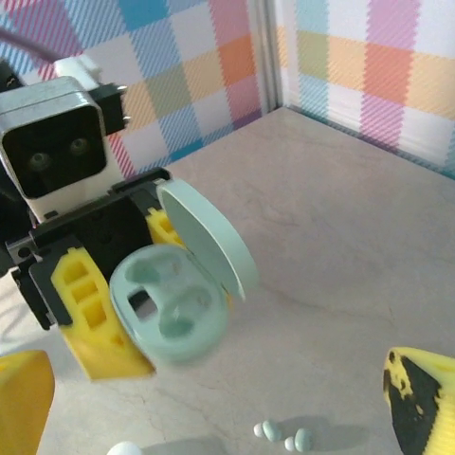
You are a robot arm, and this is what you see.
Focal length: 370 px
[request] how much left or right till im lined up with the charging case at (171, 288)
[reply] 18 mm to the left
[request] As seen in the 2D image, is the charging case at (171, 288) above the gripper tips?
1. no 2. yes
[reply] 2
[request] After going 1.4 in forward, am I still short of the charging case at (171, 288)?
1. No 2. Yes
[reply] 2
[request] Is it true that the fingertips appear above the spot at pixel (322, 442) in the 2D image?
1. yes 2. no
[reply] 1
